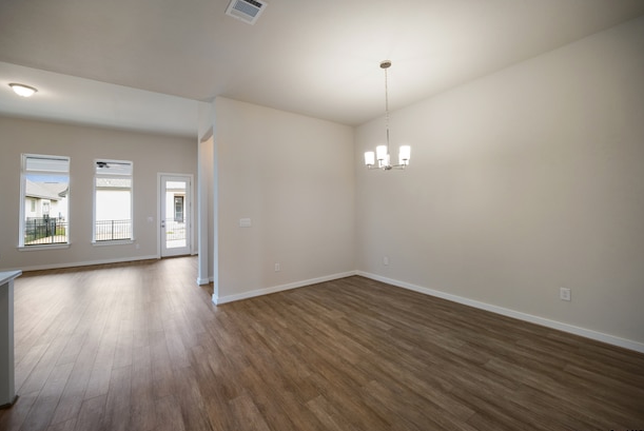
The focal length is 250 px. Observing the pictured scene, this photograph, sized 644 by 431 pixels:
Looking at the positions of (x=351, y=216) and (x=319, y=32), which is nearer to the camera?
(x=319, y=32)

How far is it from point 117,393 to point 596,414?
11.1 ft

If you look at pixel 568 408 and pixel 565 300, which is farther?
pixel 565 300

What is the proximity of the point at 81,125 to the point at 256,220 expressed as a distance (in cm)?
573

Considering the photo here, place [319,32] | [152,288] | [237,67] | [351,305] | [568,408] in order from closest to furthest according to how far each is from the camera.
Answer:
[568,408] < [319,32] < [237,67] < [351,305] < [152,288]

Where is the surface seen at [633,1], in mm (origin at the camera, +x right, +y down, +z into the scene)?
(2690, -1846, 2212)

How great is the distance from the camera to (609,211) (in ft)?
8.33

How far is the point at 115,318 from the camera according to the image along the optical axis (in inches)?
124

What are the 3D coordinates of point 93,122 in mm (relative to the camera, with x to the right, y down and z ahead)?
(-5476, -2217, 5839)

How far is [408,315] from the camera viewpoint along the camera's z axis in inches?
128

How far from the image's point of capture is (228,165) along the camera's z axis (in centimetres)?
379

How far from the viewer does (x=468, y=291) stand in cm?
357

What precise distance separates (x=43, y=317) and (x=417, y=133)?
588cm

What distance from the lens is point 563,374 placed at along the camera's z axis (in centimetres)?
207

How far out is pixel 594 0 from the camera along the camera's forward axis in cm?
219

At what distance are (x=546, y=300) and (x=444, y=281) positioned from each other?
1.17m

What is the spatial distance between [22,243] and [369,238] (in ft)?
25.6

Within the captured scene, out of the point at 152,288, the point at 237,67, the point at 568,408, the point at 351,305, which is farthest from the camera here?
the point at 152,288

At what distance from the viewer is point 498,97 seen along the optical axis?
10.6ft

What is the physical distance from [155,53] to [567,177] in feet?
15.3

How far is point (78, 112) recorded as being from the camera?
517 cm

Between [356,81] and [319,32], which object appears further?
[356,81]

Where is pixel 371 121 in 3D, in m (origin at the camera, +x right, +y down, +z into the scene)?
(0.97, -1.85, 4.92)
